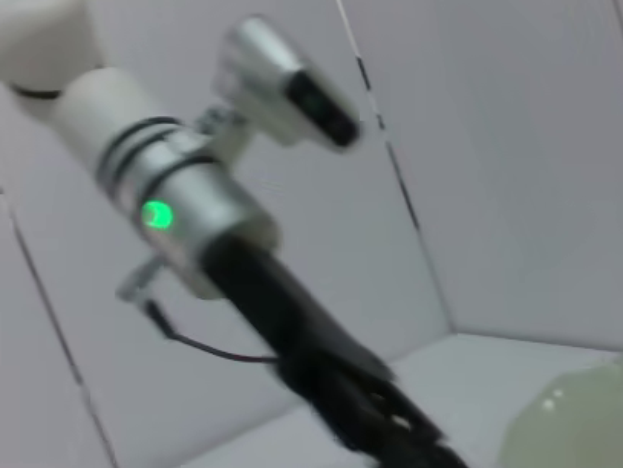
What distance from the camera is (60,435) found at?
932 mm

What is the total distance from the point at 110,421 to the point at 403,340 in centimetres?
33.3

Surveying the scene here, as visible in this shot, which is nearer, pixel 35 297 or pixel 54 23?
pixel 54 23

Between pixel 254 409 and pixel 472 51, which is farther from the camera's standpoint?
pixel 254 409

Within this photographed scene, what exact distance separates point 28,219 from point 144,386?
0.664 feet

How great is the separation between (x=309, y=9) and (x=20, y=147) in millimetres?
335

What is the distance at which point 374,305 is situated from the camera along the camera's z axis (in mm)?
1049

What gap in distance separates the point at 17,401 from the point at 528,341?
50.9 cm

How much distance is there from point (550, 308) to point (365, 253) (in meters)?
0.239

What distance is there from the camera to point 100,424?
947mm

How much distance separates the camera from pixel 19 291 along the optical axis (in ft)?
3.013

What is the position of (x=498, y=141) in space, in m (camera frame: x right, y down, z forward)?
(0.176, -0.087, 0.865)

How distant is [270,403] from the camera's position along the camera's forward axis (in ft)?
3.301

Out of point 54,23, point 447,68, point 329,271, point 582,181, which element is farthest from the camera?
point 329,271

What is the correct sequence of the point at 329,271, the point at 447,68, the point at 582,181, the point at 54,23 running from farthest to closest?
the point at 329,271 → the point at 447,68 → the point at 582,181 → the point at 54,23

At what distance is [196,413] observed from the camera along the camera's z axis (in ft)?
3.215

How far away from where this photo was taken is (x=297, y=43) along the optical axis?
1011 mm

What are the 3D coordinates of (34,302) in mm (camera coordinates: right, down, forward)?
(-268, 66, 923)

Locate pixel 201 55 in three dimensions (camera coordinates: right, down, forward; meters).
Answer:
(-0.114, -0.185, 0.975)

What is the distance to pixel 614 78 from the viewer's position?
2.309 ft

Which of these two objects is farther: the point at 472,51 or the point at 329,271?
the point at 329,271

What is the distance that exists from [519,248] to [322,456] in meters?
0.277

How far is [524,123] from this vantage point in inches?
32.28
